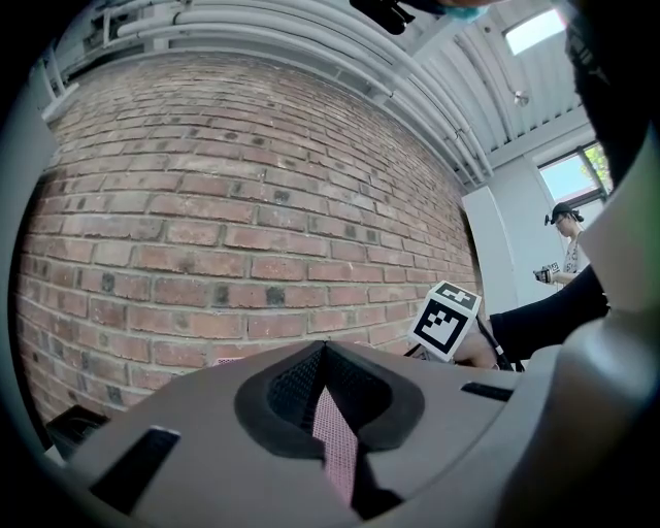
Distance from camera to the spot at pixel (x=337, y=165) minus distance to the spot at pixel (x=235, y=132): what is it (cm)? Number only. 14.4
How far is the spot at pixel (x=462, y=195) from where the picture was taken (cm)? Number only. 140.6
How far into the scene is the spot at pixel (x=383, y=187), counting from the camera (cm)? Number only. 56.0
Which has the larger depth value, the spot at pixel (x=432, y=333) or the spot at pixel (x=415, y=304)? spot at pixel (x=415, y=304)
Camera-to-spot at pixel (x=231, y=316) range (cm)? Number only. 25.8
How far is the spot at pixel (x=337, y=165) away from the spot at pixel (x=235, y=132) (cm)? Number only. 33.0
